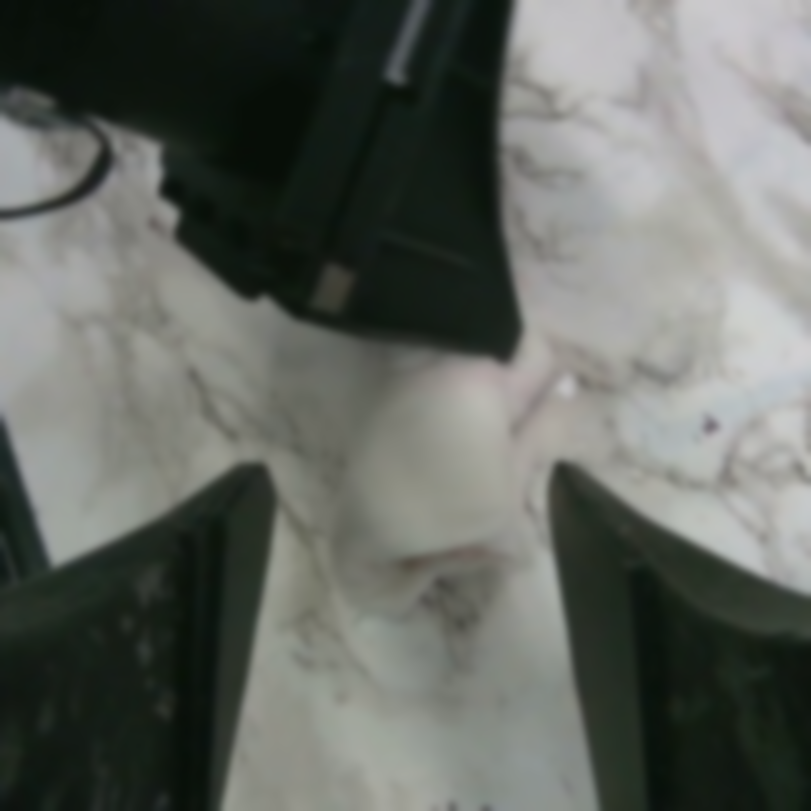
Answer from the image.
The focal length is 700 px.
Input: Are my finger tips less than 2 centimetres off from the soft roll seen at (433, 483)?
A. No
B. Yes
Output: A
